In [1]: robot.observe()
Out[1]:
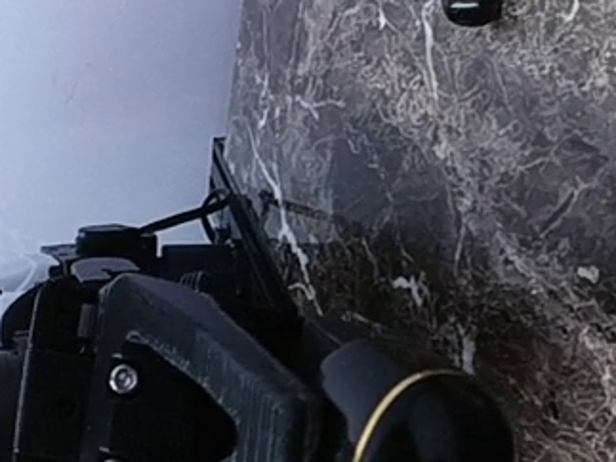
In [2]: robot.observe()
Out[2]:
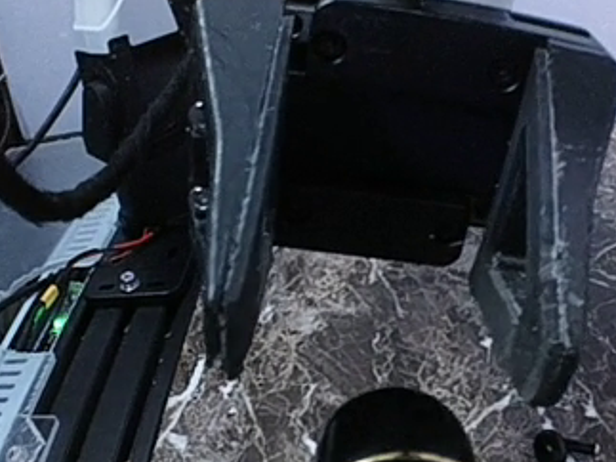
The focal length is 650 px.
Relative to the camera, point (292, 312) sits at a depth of 15.2 in.
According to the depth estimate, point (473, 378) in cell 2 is 12.6 in from the camera.
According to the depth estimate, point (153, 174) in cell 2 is 17.4 in from the camera.
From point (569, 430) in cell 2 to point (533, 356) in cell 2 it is 8.7 in.
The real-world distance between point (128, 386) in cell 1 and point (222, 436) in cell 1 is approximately 0.9 in.
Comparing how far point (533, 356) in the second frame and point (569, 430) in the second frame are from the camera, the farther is point (569, 430) in the second frame.
